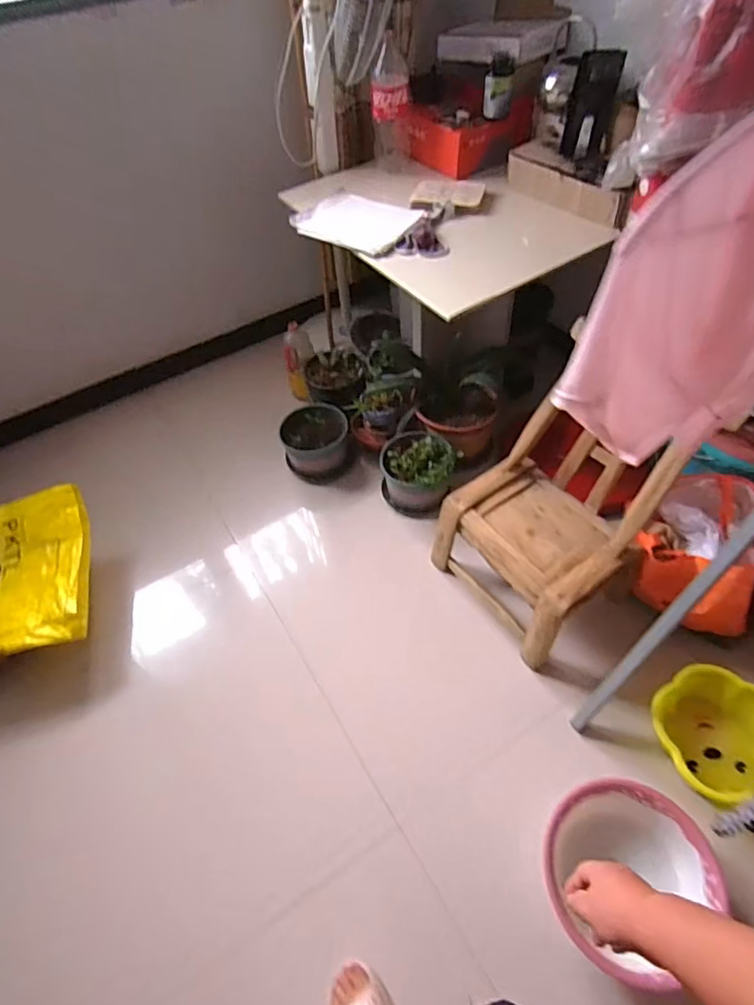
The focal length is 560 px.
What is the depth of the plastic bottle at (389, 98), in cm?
149.8
